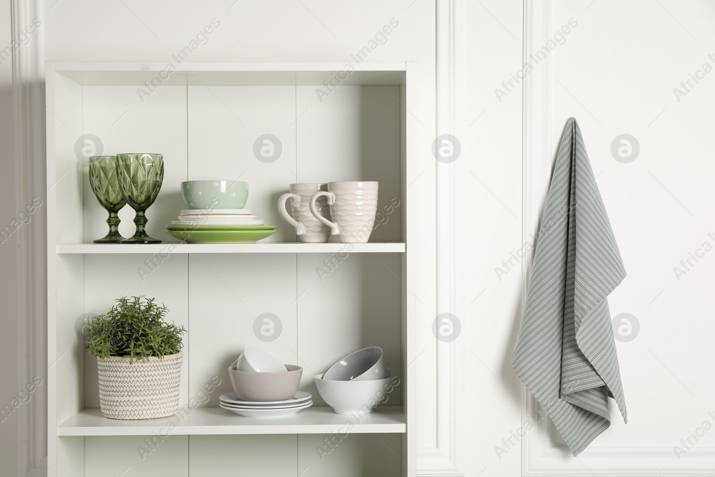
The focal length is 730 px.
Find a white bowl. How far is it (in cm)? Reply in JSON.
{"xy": [352, 394], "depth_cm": 138.0}
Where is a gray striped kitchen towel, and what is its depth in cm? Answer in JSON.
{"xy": [571, 303], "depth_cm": 147.4}
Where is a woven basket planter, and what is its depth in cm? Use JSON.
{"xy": [139, 386], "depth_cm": 136.1}
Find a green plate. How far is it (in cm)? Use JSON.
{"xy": [221, 236], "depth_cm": 135.1}
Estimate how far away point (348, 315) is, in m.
1.520
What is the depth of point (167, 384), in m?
1.381
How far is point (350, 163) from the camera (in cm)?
152.2
